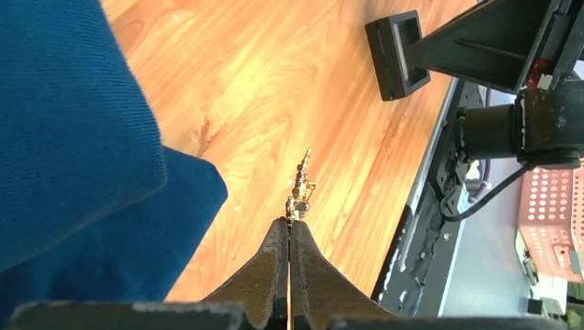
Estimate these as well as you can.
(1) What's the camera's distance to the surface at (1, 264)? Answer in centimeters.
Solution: 7.4 cm
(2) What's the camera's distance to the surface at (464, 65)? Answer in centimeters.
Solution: 28.3 cm
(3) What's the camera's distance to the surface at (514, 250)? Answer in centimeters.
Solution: 69.8 cm
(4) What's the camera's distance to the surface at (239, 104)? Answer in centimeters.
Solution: 23.6 cm
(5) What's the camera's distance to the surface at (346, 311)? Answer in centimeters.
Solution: 7.1 cm
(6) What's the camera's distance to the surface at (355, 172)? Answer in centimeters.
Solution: 32.5 cm
